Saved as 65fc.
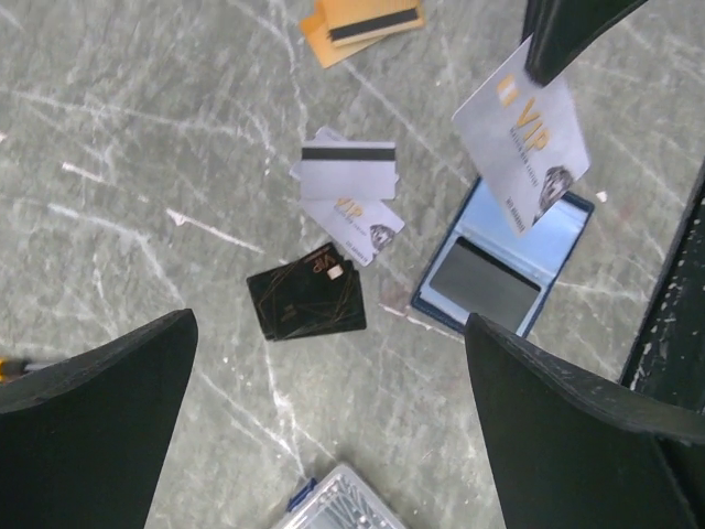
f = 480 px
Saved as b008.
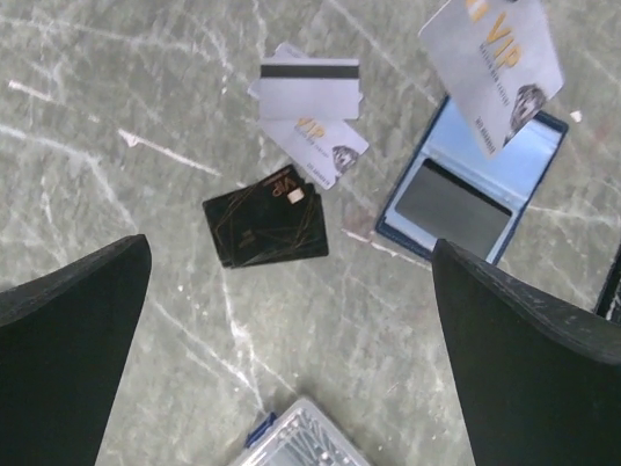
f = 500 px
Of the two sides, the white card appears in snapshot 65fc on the right.
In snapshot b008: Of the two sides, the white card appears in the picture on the right.
